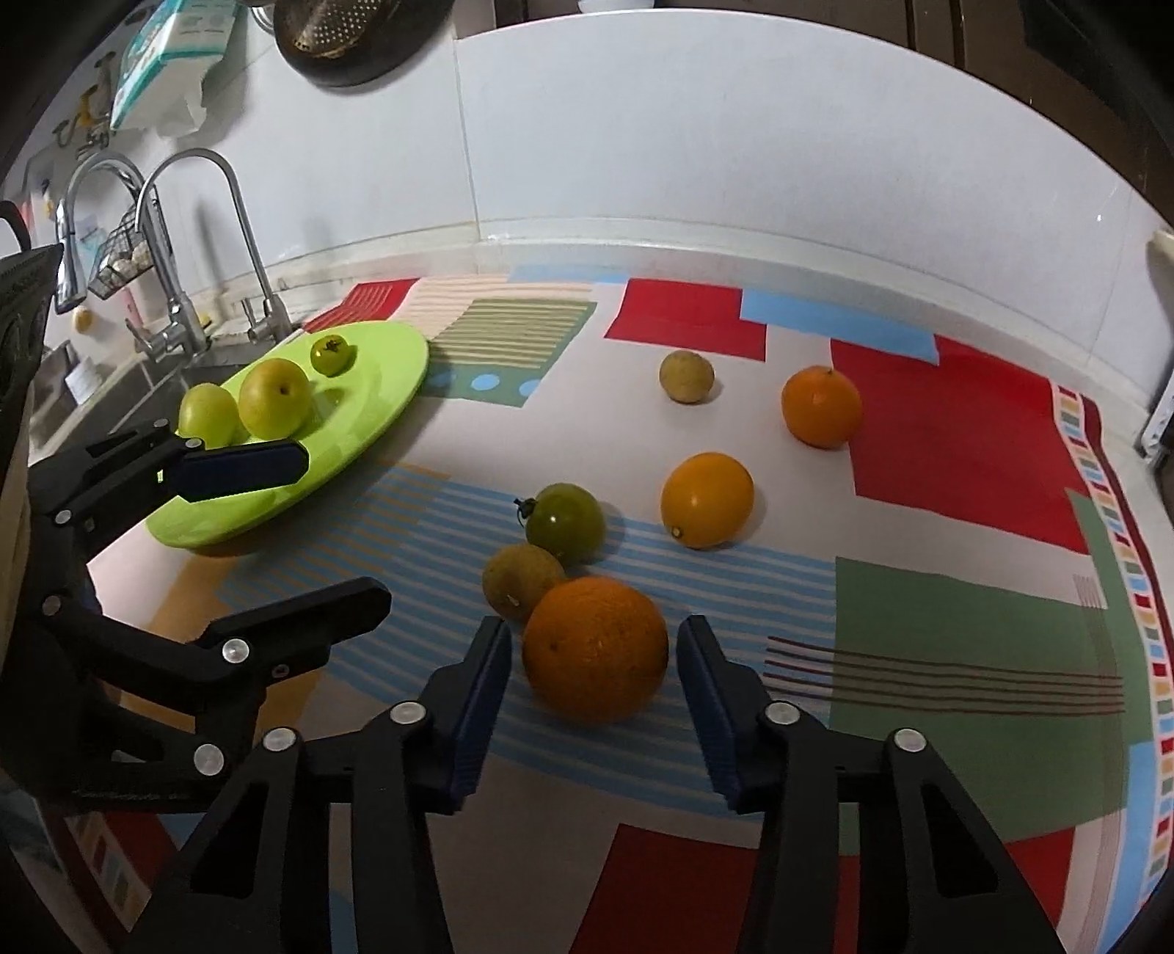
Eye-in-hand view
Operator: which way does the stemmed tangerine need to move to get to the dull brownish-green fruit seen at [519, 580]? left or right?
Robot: Left
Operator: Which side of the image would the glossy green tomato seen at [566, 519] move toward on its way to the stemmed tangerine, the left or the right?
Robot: Right
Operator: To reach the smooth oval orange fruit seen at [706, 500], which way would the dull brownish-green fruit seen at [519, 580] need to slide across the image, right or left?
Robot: Right
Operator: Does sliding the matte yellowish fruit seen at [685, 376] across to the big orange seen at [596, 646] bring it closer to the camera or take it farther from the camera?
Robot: Closer
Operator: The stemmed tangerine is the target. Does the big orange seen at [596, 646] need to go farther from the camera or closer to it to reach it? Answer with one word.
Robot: Farther
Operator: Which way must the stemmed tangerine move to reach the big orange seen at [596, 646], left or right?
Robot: Left
